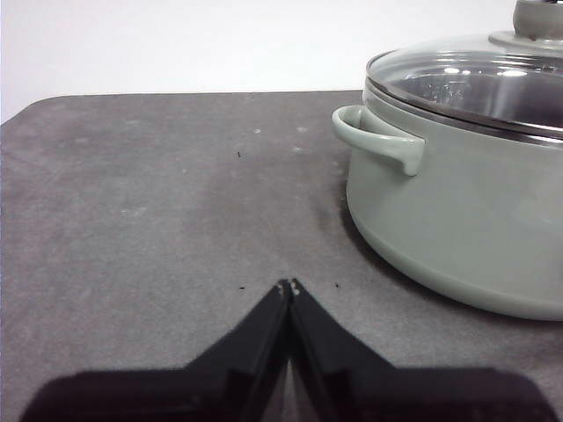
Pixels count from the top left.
How far away from the viewer does pixel (488, 352) sit? Answer: About 25.4cm from the camera.
Estimate the distance between the camera and pixel (10, 375). Answer: 23.7cm from the camera.
Give me the range from the camera to pixel (146, 91). Answer: It's roughly 73.5cm from the lens.
Determine whether pixel (35, 231) is positioned at a distance of less than 20cm from the camera. Answer yes or no. Answer: No
Measure how far pixel (146, 91) and pixel (10, 375) are from each other. Answer: Looks like 59.8cm.
How much is the distance from pixel (17, 20) to pixel (488, 352)? Answer: My estimate is 79.8cm.
